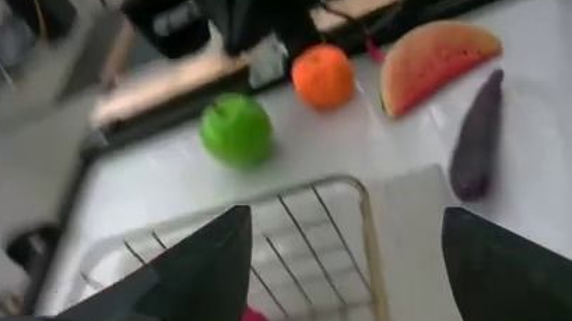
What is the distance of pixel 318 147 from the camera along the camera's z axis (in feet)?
1.64

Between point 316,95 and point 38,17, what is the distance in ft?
13.10

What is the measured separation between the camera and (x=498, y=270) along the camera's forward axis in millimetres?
79

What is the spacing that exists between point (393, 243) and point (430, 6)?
33.3 cm

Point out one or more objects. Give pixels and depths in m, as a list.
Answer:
- green fruit (237, 130): 0.486 m

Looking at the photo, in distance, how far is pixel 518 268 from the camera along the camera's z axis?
0.07 m

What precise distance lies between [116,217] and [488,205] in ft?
1.43

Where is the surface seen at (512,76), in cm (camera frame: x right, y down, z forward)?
(23.0, -8.6, 44.5)

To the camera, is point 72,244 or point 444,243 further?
point 72,244

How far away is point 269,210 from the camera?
0.47 m

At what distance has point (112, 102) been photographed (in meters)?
0.79

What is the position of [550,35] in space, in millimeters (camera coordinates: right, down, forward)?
(278, -132, 457)

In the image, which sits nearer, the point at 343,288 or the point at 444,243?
the point at 444,243

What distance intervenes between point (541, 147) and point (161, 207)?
16.25 inches

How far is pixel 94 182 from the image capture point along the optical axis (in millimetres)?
655

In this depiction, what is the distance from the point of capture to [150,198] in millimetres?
572

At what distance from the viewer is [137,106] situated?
73.8 cm

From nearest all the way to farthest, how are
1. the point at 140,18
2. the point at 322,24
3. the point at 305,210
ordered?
the point at 140,18 < the point at 305,210 < the point at 322,24
